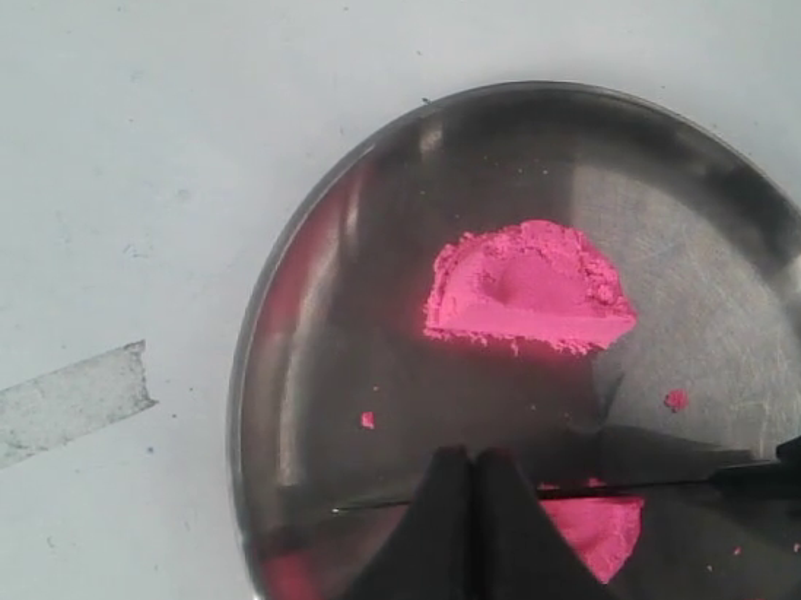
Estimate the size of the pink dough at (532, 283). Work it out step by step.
Real span ≈ 6.6 cm
Edge pixels: (436, 273), (623, 293)
Span in pixels = √((623 - 436)² + (293 - 273)²) = 188 px
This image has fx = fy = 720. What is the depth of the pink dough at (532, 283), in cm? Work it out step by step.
Depth = focal length · real span / span in pixels = 720 · 6.6 / 188 = 25.3 cm
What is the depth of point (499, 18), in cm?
29.8
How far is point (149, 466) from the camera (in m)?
0.208
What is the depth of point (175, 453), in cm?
21.1
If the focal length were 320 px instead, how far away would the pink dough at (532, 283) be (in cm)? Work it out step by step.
Depth = focal length · real span / span in pixels = 320 · 6.6 / 188 = 11.2 cm
